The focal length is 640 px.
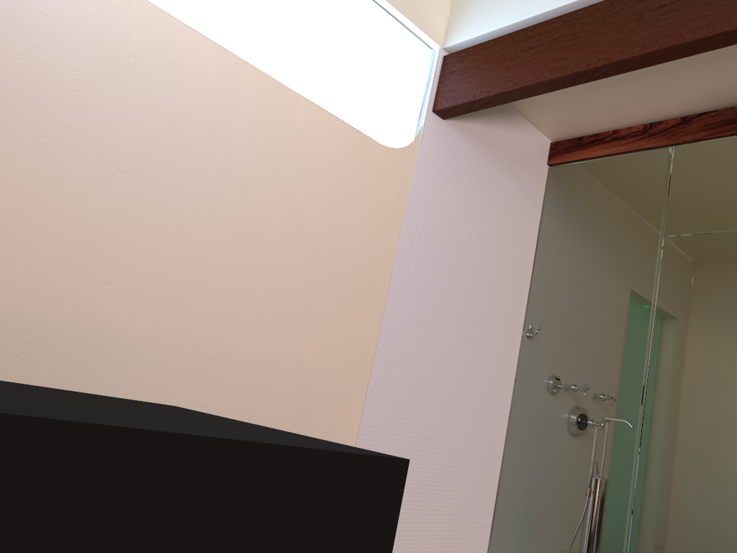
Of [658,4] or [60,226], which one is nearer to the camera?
[60,226]

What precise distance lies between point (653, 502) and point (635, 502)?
74 millimetres

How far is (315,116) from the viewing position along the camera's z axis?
2.41 m

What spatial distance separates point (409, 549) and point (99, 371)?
5.33 feet

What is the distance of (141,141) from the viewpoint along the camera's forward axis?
6.30ft

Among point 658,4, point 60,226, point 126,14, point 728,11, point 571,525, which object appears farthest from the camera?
point 571,525

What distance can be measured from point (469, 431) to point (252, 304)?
1402mm

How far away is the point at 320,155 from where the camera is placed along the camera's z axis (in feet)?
7.94

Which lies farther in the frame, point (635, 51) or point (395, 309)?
point (395, 309)

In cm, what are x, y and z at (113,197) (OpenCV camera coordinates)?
(-74, -30, 185)

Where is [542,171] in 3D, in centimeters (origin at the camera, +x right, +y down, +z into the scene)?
(97, -73, 358)

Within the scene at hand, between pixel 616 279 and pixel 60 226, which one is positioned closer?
pixel 60 226

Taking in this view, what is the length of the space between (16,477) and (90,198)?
1.32 metres

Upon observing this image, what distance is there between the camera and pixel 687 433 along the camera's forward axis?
2.71 m

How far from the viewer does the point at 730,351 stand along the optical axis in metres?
2.69

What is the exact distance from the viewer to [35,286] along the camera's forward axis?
1697 mm

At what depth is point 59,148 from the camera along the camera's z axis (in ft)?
5.74

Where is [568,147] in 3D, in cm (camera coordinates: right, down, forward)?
(112, -86, 355)

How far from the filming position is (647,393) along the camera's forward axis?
2.87m

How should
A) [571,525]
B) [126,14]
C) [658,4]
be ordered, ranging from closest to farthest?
[126,14] → [658,4] → [571,525]

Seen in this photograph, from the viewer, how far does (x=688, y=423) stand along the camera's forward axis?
8.93 ft

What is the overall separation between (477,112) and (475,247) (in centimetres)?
67

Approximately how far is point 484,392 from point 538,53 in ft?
5.14
